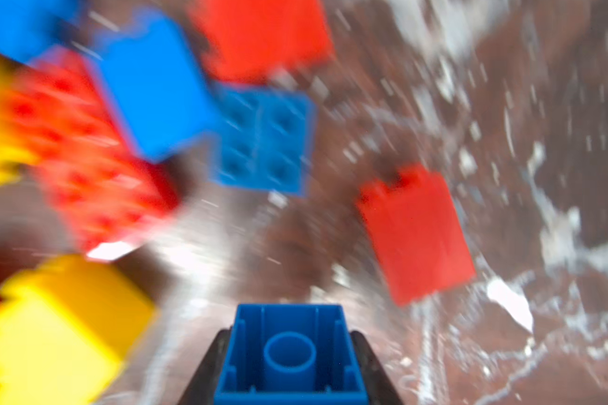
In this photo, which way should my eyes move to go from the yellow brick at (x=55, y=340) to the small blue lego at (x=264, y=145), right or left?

right

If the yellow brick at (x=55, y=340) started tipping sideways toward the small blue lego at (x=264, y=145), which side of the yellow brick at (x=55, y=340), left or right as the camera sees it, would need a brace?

right

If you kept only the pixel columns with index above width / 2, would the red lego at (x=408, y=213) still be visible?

yes

